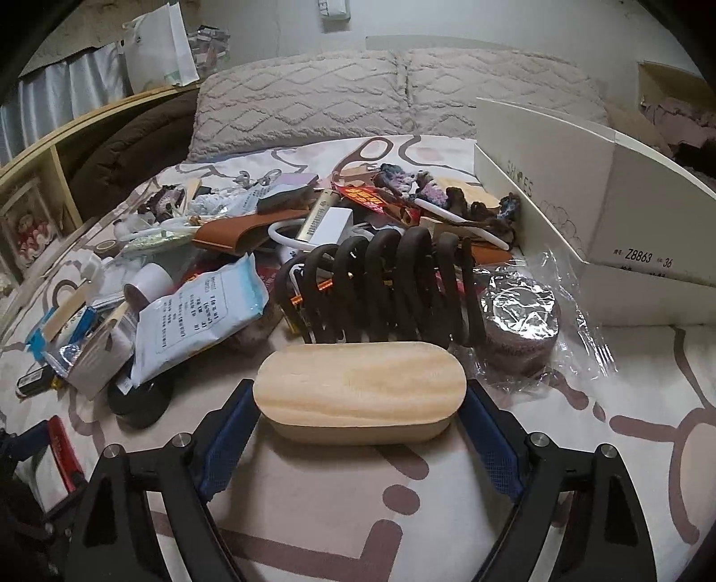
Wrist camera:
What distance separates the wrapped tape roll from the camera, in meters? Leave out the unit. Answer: 0.109
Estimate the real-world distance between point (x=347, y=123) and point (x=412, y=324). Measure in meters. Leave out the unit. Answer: 0.656
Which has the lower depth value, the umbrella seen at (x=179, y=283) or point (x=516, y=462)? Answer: umbrella not visible
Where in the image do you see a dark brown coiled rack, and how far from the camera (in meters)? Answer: (x=381, y=287), 0.114 meters
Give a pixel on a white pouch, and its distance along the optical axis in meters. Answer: (x=197, y=318), 0.131 meters
